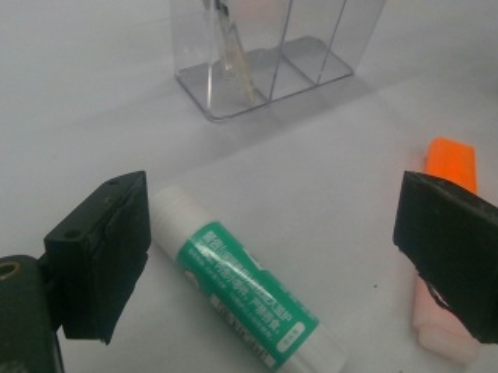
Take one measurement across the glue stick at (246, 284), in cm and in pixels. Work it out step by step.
True size ≈ 2.3 cm
Edges: (219, 312), (262, 269)
Size in the image = √((262 - 219)² + (312 - 269)²) = 61 px
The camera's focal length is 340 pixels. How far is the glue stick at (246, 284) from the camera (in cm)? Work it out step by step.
Depth = focal length × true size / size in the image = 340 × 2.3 / 61 = 12.8 cm
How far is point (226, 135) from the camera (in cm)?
20.7
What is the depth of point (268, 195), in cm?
18.2
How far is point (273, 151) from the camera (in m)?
0.202
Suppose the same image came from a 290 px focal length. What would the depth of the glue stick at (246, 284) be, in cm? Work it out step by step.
Depth = focal length × true size / size in the image = 290 × 2.3 / 61 = 10.9 cm
